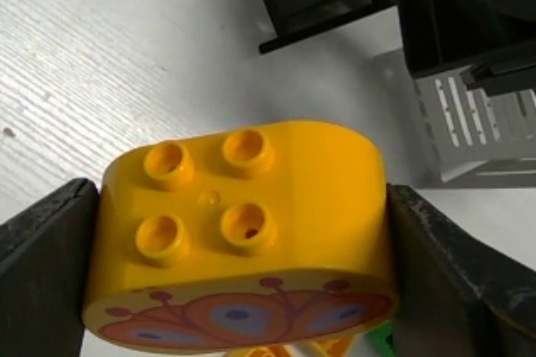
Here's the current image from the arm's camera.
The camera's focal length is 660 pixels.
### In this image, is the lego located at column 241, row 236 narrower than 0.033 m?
No.

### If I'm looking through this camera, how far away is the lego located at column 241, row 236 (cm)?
About 11.7 cm.

